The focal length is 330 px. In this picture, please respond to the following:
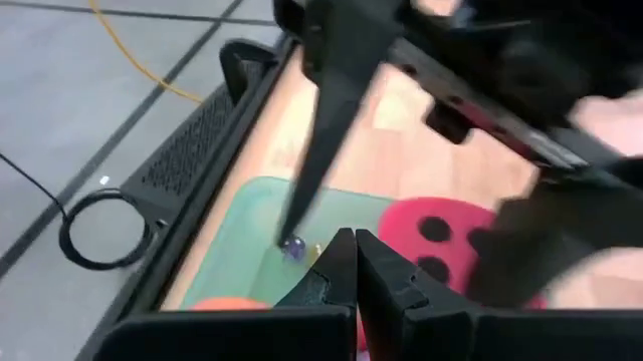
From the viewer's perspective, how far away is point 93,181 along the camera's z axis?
1.388m

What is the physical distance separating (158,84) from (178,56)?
28.1 cm

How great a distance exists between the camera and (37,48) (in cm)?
208.4

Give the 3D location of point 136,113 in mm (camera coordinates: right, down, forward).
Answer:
(-962, -360, 1651)

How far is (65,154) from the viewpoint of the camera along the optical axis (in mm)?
1489

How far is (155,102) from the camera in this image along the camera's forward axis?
170.8 centimetres

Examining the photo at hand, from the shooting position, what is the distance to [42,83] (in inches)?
72.66

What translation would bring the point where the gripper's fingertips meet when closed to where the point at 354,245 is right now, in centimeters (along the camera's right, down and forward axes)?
(-0.2, -0.2, -1.7)

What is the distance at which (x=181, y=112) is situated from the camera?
164.9 cm

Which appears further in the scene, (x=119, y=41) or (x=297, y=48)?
(x=119, y=41)

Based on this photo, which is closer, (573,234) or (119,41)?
(573,234)

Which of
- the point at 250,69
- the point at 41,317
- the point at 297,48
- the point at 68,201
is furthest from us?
the point at 68,201

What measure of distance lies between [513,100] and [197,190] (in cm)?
23.0

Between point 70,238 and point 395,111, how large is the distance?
4.231 ft

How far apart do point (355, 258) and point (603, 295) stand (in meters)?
0.238

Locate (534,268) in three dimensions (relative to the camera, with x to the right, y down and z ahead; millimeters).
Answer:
(69, 28, 106)

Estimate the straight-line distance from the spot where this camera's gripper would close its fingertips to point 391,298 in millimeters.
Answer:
43

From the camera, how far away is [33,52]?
6.728 ft

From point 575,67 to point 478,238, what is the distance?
0.289 feet

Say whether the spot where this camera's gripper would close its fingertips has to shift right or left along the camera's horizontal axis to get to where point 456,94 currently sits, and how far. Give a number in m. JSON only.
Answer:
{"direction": "right", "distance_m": 0.038}

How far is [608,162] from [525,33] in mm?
58

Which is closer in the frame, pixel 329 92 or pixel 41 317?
pixel 329 92

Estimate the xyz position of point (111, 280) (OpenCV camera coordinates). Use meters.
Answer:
(-0.730, 0.330, 1.103)

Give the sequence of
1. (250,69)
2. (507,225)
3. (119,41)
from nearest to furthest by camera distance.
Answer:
1. (507,225)
2. (250,69)
3. (119,41)

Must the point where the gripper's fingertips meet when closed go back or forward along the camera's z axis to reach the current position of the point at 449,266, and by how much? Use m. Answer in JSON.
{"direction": "forward", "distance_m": 0.040}

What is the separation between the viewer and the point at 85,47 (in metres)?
2.072

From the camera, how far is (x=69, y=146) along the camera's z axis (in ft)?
4.988
